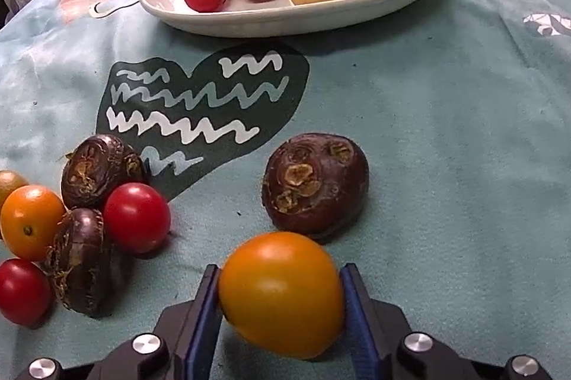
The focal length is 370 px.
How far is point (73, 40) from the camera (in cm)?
30.8
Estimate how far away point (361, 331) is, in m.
0.085
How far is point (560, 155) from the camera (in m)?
0.136
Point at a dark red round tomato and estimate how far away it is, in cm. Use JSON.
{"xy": [135, 209], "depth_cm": 13.8}
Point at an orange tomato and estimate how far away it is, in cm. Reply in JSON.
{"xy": [280, 283], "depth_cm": 10.0}
